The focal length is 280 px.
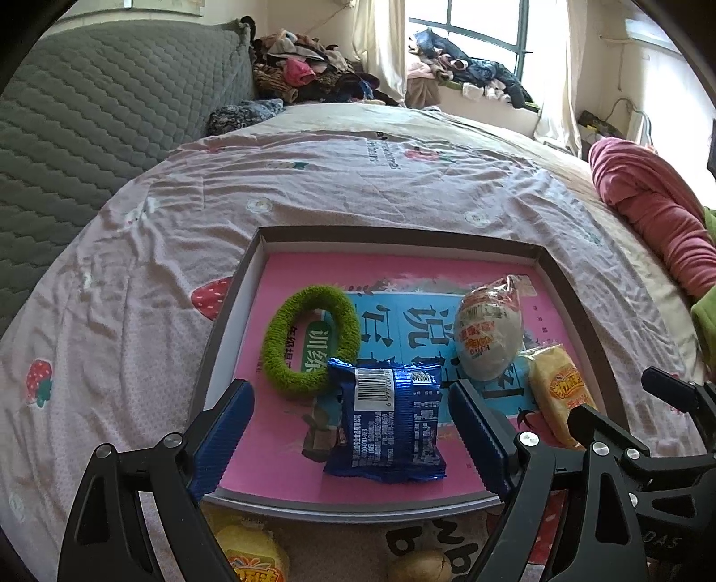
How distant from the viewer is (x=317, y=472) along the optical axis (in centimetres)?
13.6

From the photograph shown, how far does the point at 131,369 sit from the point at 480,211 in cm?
41.3

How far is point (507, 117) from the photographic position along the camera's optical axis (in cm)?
182.3

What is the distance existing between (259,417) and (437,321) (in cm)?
14.6

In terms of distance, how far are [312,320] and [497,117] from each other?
274.8 cm

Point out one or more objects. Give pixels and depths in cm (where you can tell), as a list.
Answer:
- green fuzzy ring (280, 358)
- grey quilted headboard (90, 134)
- shallow grey box (394, 235): 24.7 cm
- yellow rice-cracker packet (559, 389): 14.2 cm
- blue snack packet (386, 425): 13.4 cm

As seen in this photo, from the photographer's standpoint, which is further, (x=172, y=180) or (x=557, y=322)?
(x=172, y=180)

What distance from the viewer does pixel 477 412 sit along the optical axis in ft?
0.283

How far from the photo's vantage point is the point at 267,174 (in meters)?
0.372

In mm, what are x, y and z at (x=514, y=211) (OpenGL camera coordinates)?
(226, 134, -325)

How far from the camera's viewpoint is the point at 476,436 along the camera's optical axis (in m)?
0.081

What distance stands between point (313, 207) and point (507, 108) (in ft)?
8.774

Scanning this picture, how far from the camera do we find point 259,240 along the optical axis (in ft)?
0.774

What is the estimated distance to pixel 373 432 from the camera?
0.131 metres

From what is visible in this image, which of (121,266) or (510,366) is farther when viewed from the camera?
(121,266)

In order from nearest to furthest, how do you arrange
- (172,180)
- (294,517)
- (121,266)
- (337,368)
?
(294,517) < (337,368) < (121,266) < (172,180)

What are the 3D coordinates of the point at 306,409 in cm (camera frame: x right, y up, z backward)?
(-2.9, -6.4, -16.1)

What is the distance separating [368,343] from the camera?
0.639ft
